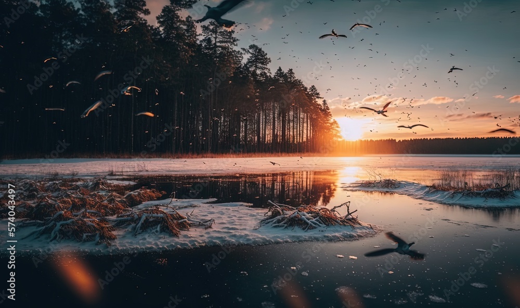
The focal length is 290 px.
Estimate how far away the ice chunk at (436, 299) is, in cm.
378.3
